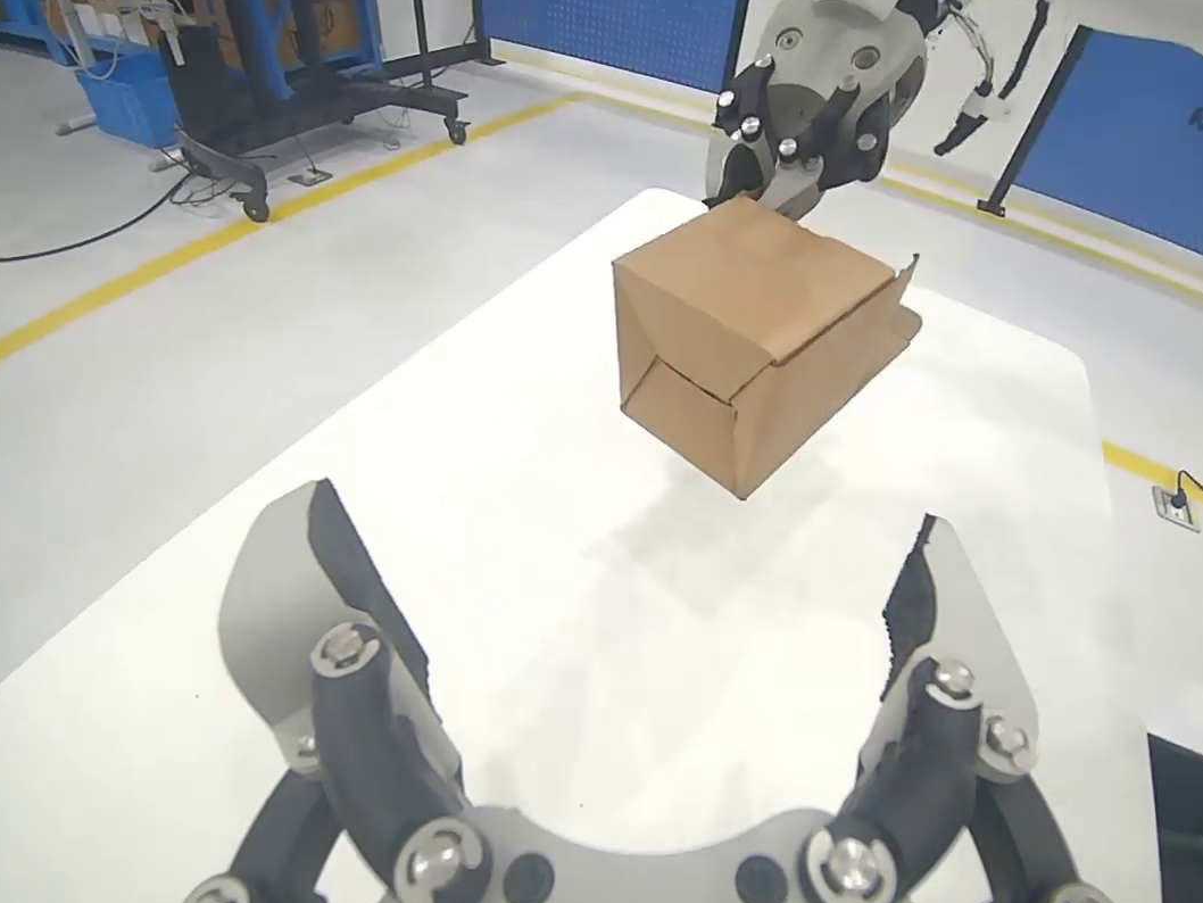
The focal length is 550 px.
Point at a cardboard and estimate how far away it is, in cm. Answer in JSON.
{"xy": [752, 324], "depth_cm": 19.4}
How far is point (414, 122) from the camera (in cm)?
239.8
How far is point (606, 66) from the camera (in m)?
2.931
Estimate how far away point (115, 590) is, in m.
0.280
